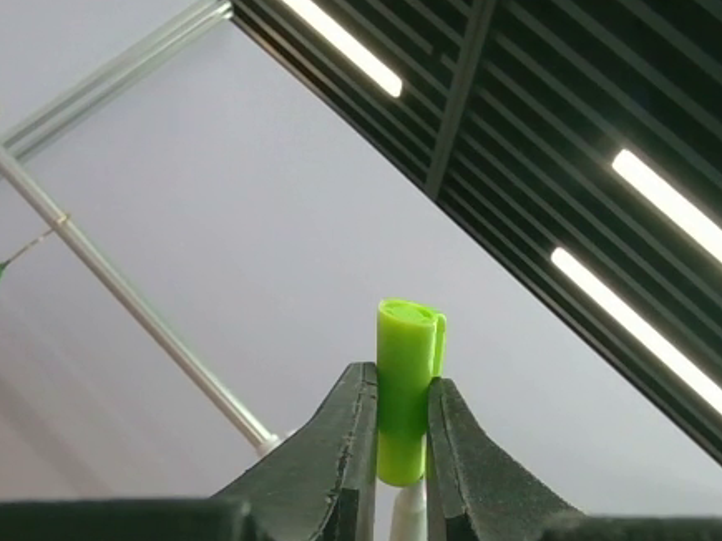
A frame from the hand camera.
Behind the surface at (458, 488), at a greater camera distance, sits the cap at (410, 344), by 0.05 meters.
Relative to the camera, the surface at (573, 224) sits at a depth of 2.73 meters.
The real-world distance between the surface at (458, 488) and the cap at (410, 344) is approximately 0.05 meters.
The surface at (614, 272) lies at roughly 2.75 meters from the camera.
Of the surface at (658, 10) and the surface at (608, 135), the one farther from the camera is the surface at (608, 135).
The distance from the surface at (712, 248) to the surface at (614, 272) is 0.59 meters.
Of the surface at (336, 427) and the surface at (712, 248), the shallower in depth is the surface at (336, 427).
